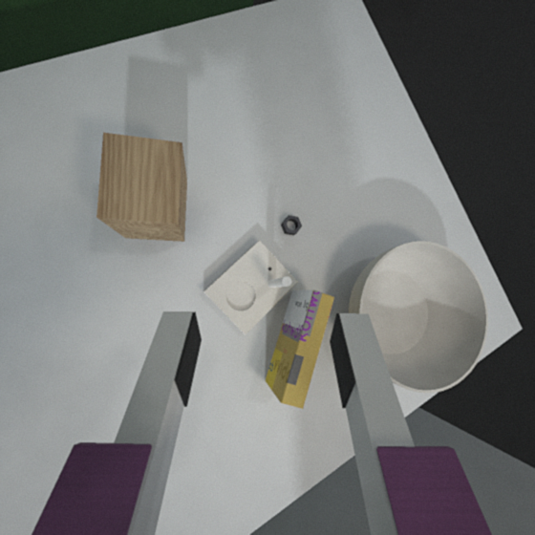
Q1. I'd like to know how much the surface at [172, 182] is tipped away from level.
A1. 0°

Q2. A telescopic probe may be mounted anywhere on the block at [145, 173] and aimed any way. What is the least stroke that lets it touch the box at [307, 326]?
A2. 126 millimeters

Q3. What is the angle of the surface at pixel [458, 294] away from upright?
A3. 19°

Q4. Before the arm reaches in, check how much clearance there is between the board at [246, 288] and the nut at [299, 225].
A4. 30 millimeters

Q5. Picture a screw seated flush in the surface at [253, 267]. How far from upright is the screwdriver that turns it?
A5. 0°

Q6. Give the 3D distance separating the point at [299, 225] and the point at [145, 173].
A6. 163 millimeters

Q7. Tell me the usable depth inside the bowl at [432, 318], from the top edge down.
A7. 54 millimeters

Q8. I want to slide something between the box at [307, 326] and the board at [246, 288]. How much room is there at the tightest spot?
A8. 6 millimeters

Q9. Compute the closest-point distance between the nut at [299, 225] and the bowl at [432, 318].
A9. 80 millimeters

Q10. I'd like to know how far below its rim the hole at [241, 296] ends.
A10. 3 millimeters

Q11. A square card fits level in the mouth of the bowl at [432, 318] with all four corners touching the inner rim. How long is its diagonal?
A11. 144 millimeters

